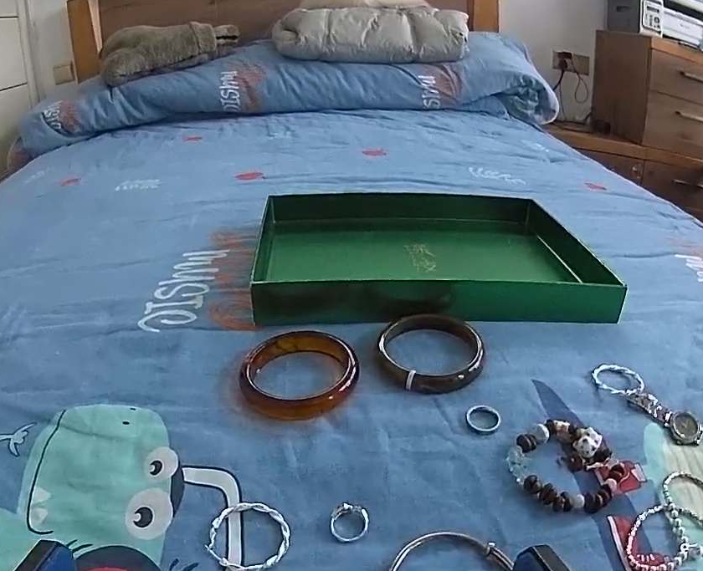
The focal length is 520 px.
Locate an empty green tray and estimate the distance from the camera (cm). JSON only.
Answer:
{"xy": [438, 306], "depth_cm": 37.6}

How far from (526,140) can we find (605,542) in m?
1.09

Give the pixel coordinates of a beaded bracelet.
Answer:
[575,460]

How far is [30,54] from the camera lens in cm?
162.9

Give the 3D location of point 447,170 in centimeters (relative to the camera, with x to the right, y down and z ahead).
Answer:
(15.4, -18.8, 80.5)

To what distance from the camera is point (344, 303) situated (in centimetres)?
37.0

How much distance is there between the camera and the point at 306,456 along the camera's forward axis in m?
0.27

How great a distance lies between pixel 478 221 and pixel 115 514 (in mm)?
477

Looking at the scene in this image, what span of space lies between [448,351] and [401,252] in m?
0.16

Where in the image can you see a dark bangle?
(431, 354)

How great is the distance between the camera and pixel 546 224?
0.53 metres

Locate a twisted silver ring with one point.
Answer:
[249,537]

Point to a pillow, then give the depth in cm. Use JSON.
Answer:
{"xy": [371, 34], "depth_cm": 131.8}

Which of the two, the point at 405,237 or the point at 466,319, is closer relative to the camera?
the point at 466,319

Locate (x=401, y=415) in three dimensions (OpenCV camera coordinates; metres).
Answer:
(0.030, 0.075, 0.296)

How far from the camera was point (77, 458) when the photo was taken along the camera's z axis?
262 millimetres

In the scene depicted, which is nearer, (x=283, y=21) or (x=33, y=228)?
(x=33, y=228)

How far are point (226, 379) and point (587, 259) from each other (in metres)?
0.34

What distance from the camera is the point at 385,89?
136.5cm

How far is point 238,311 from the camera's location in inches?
15.49

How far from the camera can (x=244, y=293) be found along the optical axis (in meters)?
0.42

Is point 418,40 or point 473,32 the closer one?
point 418,40

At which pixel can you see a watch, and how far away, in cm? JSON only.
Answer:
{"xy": [651, 404], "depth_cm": 30.1}
